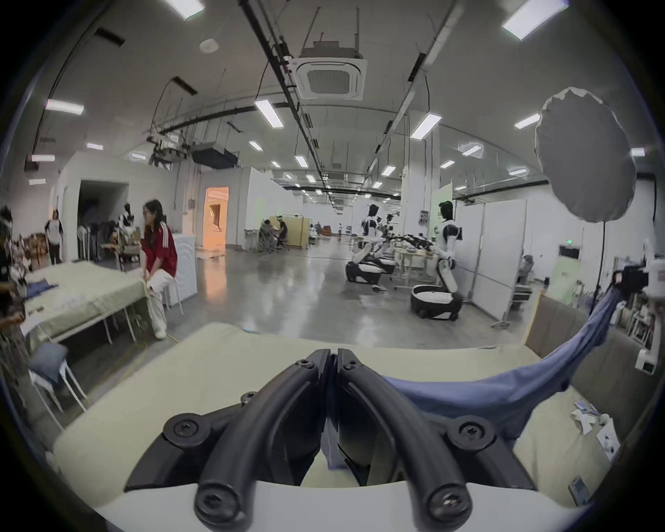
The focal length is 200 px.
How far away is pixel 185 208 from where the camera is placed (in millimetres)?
5712

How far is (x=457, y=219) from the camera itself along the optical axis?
11.777 feet

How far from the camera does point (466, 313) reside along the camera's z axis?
2.56m

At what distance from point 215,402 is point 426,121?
475.7 cm

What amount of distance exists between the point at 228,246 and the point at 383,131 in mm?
7244

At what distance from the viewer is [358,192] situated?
25.169 ft

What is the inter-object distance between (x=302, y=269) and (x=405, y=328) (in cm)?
313.3

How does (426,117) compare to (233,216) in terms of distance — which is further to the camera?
(233,216)

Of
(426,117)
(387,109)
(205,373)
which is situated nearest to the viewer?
(205,373)

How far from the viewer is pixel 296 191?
313.20 inches

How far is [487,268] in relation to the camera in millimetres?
2580

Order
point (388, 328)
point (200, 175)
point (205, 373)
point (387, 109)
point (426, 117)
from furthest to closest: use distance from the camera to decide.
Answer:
point (200, 175)
point (387, 109)
point (426, 117)
point (388, 328)
point (205, 373)

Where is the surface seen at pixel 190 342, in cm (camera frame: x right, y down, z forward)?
(-67.0, 35.7, 72.4)

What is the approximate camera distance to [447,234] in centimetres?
216.4

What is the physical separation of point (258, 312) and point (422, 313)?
209.4 centimetres

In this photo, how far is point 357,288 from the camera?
3627 millimetres

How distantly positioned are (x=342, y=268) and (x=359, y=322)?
3.15 m

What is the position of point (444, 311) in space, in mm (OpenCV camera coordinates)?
(1459, 585, 2270)

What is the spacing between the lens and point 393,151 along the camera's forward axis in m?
6.43

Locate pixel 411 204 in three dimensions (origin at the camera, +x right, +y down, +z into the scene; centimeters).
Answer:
(245.6, -195.5, 561.4)

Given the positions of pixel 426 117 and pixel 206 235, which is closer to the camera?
pixel 426 117

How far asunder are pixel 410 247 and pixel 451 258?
1.65 metres

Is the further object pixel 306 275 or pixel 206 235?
pixel 206 235
